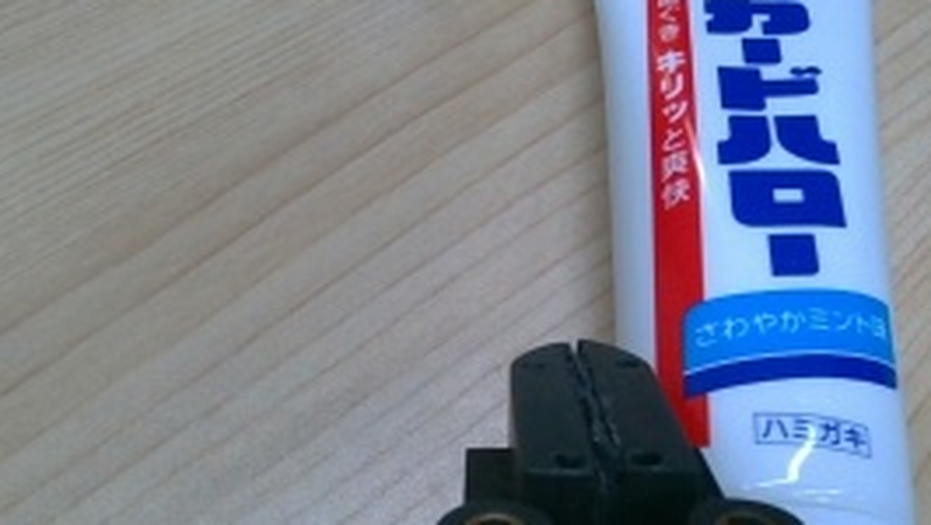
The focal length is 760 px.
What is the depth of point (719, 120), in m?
0.12
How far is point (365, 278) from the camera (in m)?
0.14
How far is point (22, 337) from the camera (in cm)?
14.0
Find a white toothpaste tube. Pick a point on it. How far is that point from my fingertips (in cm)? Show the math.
Where the fingertips would meet: at (558, 414), depth: about 11.4 cm
White toothpaste tube: at (736, 57), depth: about 13.4 cm
Forward = object depth - fingertip depth = 13.4 - 11.4 = 2.0 cm
Right of the fingertips: about 3.3 cm
Down from the fingertips: about -6.2 cm
Straight-line distance = sqrt(forward^2 + right^2 + down^2) = sqrt(2.0^2 + 3.3^2 + (-6.2)^2) = 7.3 cm
